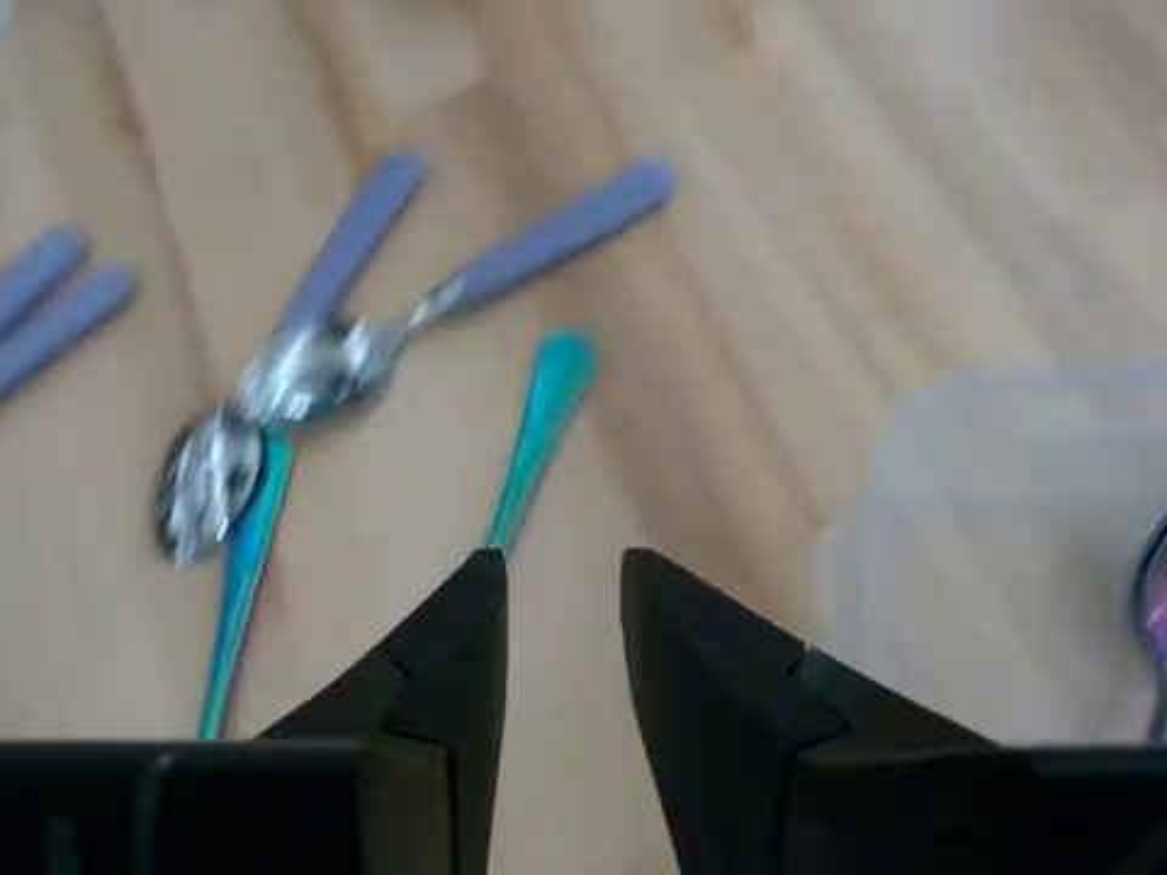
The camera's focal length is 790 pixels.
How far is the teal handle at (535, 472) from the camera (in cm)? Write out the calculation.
Actual size ≈ 7.5 cm
Edge pixels: (515, 550), (573, 331)
Size in pixels = sqrt((573 - 515)^2 + (550 - 331)^2) = 227 px
Distance from the camera = focal length * actual size / size in pixels = 790 * 7.5 / 227 = 26.1 cm
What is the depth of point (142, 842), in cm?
3.4
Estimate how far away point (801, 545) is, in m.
0.235
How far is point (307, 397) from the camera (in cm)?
25.4
